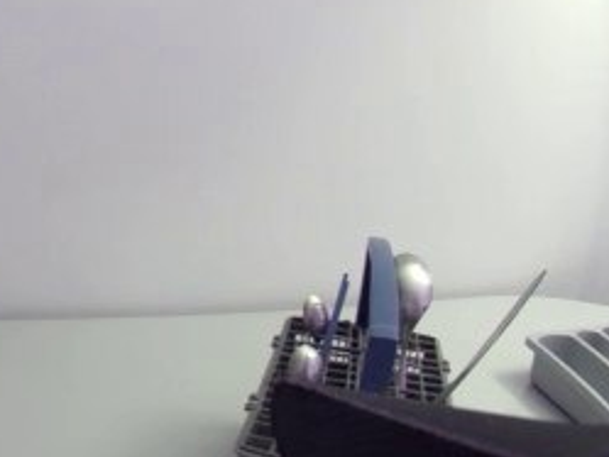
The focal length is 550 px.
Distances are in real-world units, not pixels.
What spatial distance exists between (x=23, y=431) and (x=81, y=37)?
1.599 ft

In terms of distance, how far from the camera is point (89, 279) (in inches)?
28.57

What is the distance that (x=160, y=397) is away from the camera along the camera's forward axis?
565mm

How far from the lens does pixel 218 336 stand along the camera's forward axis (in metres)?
0.726

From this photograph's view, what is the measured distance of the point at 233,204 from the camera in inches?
30.76

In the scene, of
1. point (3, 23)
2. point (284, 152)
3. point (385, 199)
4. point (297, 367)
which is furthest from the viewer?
point (385, 199)

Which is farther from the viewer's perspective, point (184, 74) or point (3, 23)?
point (184, 74)

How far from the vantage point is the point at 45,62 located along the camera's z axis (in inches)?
24.84

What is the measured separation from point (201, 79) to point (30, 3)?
248mm

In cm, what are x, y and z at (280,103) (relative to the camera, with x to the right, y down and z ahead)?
(-2.9, -17.4, 77.2)

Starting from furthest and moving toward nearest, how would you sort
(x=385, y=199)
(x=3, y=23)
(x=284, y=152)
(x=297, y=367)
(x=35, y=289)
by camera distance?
(x=385, y=199) → (x=284, y=152) → (x=35, y=289) → (x=3, y=23) → (x=297, y=367)

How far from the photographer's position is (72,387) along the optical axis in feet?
1.815

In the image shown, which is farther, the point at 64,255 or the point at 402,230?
the point at 402,230

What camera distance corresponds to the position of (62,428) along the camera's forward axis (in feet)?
1.574

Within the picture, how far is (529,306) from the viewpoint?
0.956 metres

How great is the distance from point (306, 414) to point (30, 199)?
2.243 feet

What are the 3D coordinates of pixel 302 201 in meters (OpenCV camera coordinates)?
(-0.003, -0.039, 0.822)

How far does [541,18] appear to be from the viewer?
0.931 metres

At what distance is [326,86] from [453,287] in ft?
1.403

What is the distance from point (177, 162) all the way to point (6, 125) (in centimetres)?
23.6

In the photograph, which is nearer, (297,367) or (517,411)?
(297,367)

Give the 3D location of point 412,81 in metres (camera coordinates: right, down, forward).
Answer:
(0.180, -0.223, 0.847)

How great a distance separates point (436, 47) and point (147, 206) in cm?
52.2
